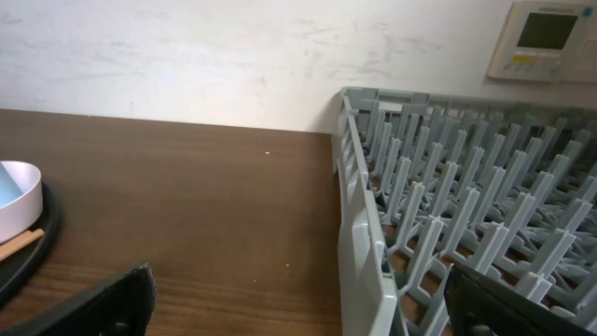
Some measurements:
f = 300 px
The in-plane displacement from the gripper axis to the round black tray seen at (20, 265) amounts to 26.7 centimeters to the left and 13.6 centimeters down.
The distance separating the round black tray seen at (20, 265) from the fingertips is 33.5 centimeters.
